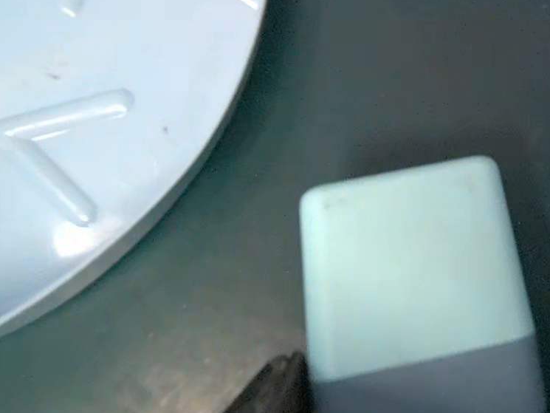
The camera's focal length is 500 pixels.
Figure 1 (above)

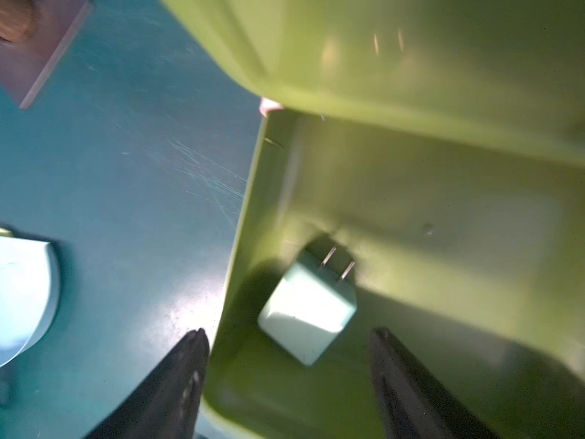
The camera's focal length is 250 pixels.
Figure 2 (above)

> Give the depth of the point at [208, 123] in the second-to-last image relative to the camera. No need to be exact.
13 cm
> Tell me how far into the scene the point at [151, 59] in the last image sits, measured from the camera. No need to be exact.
25 cm
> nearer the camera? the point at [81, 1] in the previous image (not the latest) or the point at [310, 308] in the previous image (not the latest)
The point at [310, 308] in the previous image (not the latest)
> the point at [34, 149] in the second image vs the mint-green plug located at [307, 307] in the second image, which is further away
The point at [34, 149] in the second image
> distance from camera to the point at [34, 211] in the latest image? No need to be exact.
27 cm
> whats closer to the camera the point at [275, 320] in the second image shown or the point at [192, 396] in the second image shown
The point at [192, 396] in the second image shown
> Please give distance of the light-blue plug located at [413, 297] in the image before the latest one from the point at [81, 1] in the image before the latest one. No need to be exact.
11 cm
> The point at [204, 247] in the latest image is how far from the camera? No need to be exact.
25 cm
